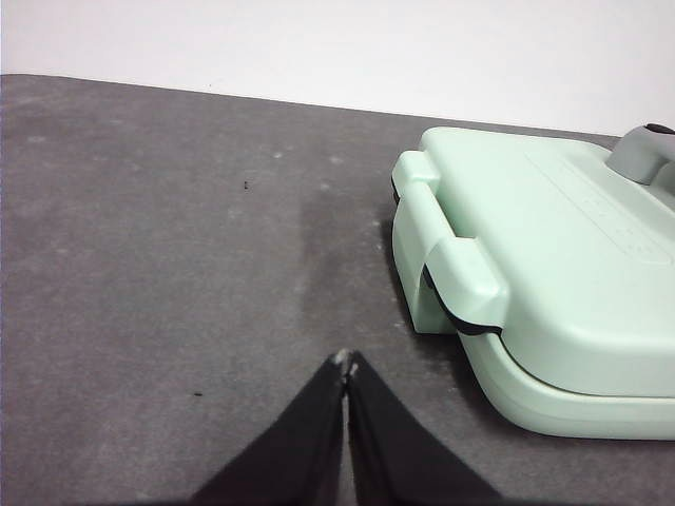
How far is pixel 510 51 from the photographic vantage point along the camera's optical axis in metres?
0.675

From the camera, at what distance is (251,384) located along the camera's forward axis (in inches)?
10.28

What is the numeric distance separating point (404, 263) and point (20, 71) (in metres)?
0.609

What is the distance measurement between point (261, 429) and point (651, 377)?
0.588ft

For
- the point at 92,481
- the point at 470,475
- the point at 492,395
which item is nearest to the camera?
the point at 470,475

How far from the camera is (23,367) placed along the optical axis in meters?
0.251

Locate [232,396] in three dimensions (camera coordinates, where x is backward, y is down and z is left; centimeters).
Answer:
(-25.3, 7.6, 5.9)

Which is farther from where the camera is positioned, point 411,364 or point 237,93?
point 237,93

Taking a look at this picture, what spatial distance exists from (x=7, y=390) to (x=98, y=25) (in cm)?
53.0

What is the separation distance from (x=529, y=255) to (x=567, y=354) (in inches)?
2.20

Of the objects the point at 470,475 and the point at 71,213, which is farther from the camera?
the point at 71,213

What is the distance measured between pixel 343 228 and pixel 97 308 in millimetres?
198

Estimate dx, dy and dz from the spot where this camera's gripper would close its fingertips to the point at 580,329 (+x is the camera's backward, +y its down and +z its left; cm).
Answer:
(-7.6, 0.2, -9.6)

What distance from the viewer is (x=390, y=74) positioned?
67.7 centimetres

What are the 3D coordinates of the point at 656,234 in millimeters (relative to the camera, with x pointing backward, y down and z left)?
(-271, -11, -175)

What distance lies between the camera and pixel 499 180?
31.1 cm

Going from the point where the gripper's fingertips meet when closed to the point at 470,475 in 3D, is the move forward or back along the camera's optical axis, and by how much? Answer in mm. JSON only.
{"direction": "back", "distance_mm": 53}

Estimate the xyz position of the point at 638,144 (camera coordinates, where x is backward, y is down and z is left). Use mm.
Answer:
(-326, -74, -199)

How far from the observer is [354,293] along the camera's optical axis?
0.339 m

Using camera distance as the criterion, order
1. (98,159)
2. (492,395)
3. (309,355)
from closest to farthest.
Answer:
(492,395), (309,355), (98,159)

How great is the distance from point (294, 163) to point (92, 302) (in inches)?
10.56

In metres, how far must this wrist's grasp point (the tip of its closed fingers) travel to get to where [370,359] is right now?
0.168

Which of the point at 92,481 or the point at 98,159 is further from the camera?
the point at 98,159

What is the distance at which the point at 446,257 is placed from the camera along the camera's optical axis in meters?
0.250

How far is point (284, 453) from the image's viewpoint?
77mm

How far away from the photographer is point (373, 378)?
0.339ft

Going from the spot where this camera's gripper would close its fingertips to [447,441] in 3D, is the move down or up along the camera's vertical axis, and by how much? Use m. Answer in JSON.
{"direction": "down", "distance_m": 0.067}
